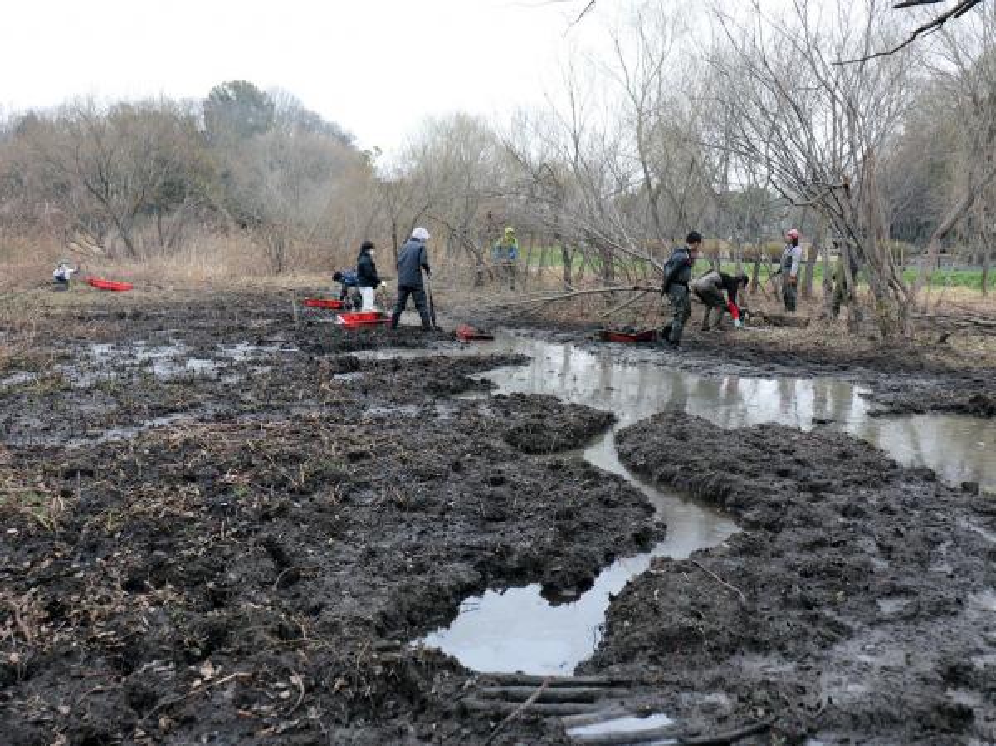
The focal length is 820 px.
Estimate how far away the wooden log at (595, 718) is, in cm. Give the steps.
Endpoints: (562, 724), (628, 711)
True size ≈ 25.8 cm
Size in pixels = √((628 - 562)² + (724 - 711)²) = 67 px
Distance = focal length × true size / size in pixels = 820 × 25.8 / 67 = 315.8 cm
